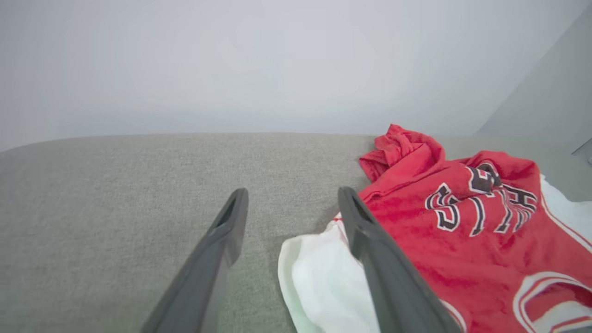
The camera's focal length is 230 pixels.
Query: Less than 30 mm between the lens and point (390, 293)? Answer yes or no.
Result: No.
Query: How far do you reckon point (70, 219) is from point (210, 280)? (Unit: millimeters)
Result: 238 mm.
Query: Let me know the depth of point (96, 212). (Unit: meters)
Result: 0.216 m.
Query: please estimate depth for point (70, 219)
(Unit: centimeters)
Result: 20.8 cm.
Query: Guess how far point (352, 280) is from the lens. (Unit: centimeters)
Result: 18.2 cm.
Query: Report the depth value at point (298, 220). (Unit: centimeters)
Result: 23.6 cm.
